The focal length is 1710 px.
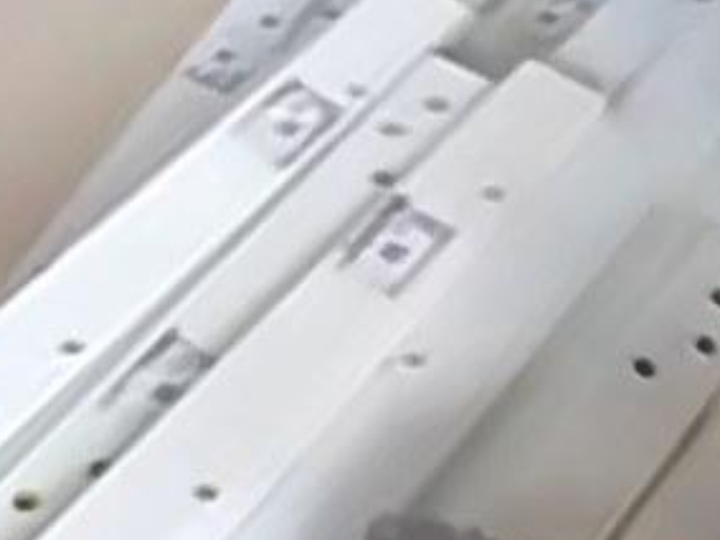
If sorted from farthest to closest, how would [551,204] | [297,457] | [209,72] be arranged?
1. [209,72]
2. [551,204]
3. [297,457]

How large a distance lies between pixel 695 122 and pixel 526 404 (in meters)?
0.211

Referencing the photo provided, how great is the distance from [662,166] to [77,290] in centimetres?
31.2

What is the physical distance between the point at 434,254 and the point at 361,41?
0.533ft

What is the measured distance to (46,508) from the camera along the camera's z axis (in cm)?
74.7

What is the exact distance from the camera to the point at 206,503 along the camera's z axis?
731mm

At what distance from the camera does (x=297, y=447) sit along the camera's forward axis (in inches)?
29.93

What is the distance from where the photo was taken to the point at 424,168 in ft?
2.823

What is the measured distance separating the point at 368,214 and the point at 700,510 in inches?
8.34

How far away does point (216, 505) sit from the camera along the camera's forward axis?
28.84 inches

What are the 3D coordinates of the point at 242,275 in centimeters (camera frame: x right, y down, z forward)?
(-5.7, 0.2, 83.0)

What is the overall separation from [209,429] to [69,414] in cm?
6.8

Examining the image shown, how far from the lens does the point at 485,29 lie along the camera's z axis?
1.039m

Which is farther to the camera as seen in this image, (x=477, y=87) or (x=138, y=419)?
(x=477, y=87)

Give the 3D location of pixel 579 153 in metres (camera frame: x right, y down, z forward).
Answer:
(0.112, -0.060, 0.883)

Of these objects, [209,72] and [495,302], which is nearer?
[495,302]

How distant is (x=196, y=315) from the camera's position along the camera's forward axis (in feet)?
2.660

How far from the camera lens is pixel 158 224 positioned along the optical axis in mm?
840

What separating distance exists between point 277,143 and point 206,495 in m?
0.226

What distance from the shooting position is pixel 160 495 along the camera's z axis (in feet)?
2.412

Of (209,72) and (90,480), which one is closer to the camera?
(90,480)

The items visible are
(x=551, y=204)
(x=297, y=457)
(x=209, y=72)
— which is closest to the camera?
(x=297, y=457)

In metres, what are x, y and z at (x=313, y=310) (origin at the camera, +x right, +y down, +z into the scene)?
(-0.022, 0.019, 0.808)
